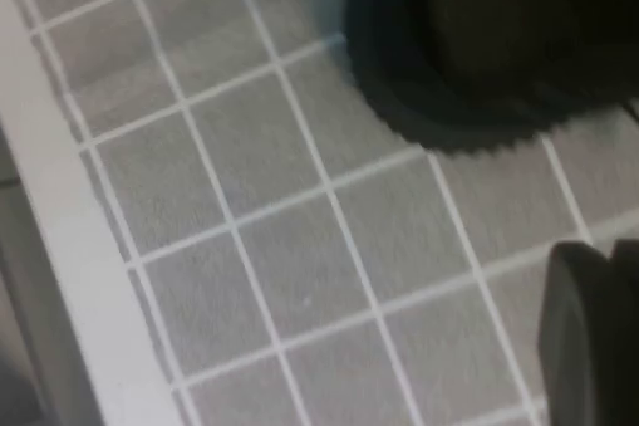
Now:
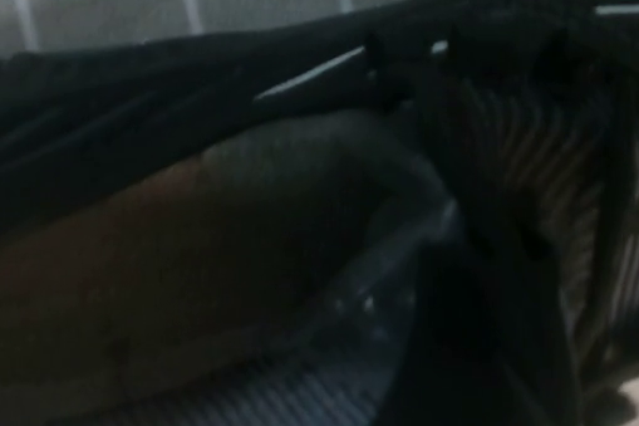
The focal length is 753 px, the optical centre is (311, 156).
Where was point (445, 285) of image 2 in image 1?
on the gripper
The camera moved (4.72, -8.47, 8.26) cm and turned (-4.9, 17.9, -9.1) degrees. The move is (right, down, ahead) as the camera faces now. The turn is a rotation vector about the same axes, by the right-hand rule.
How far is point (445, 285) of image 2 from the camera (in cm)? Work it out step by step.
Same point in image 1: it moves with the camera, so can't triangulate
Depth by eye ~ 10.1 cm
